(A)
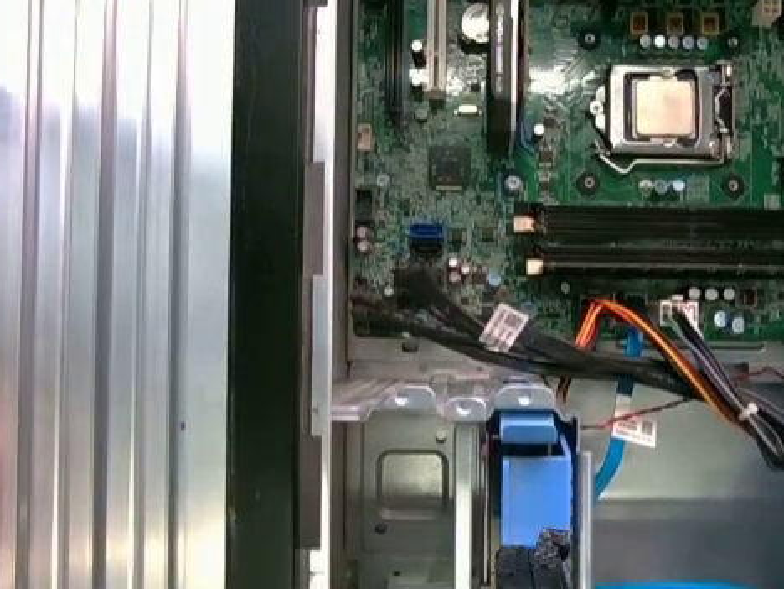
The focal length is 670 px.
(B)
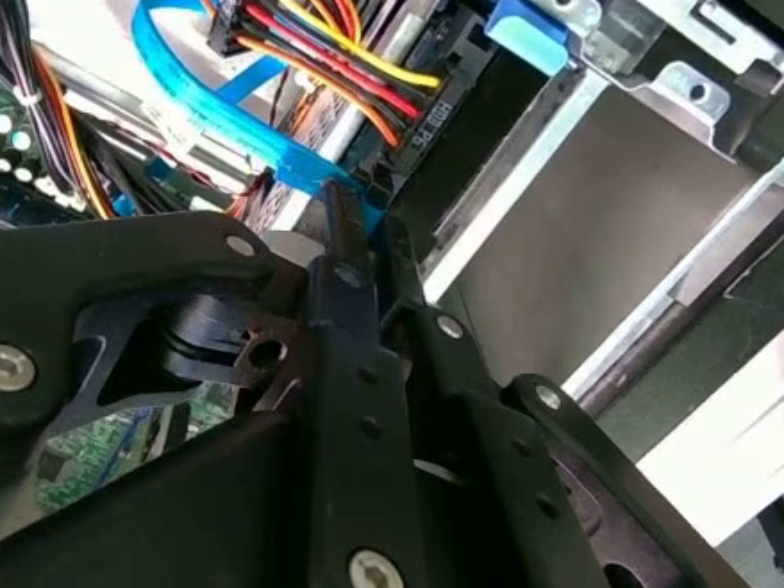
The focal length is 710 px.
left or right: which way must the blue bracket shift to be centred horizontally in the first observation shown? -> left
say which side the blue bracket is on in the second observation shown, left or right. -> right
